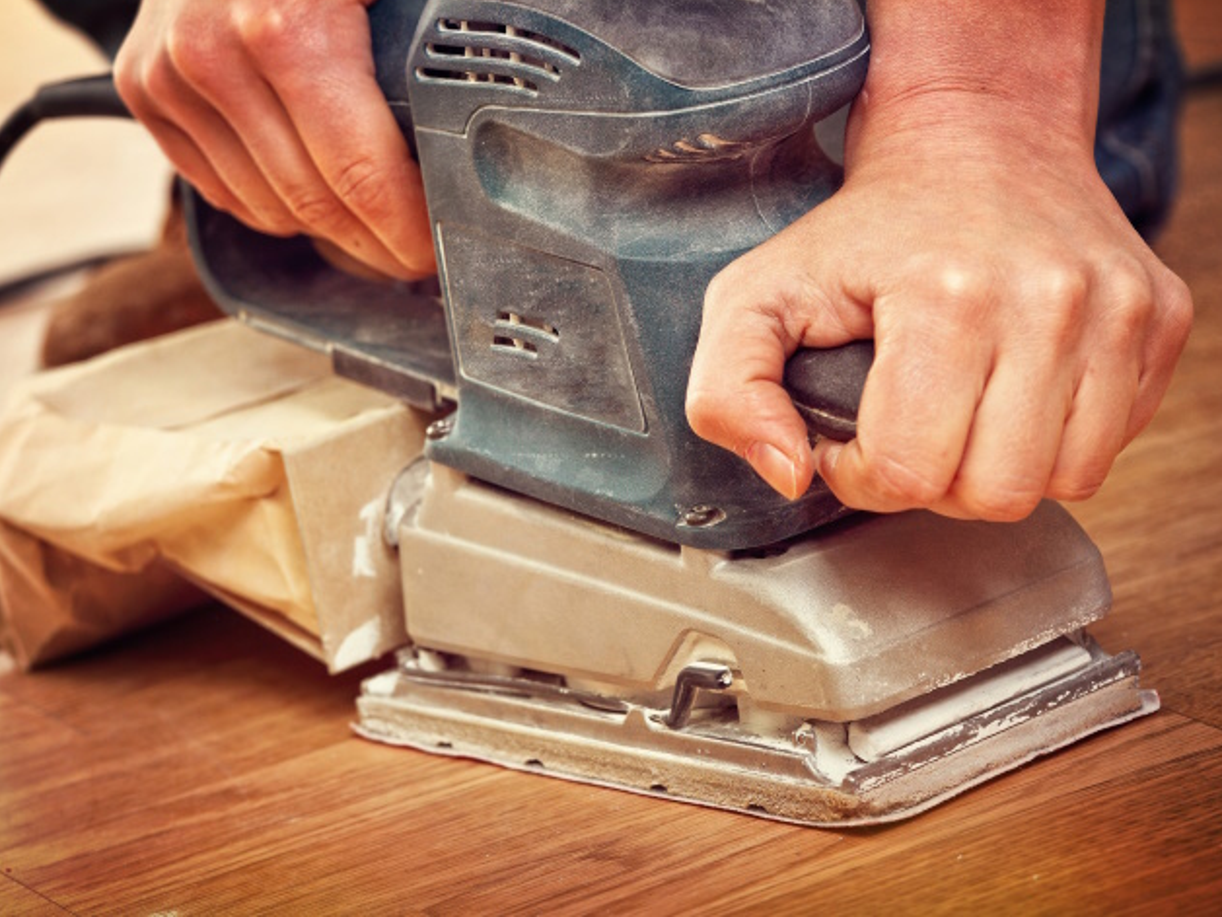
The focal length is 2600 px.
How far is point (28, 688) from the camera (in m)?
0.719
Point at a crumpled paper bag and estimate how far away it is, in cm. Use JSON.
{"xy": [191, 497], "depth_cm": 64.7}
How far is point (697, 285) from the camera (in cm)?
55.2
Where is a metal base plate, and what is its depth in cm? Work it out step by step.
Location: (742, 752)
Opposite edges: (357, 729), (1150, 711)
Span in the image = √((1150 − 357)² + (729 − 711)²) = 793 px
Physical span ≈ 17.3 cm
Depth = focal length × physical span ÷ span in the image = 2600 × 17.3 ÷ 793 = 56.7 cm
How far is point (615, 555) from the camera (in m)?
0.581
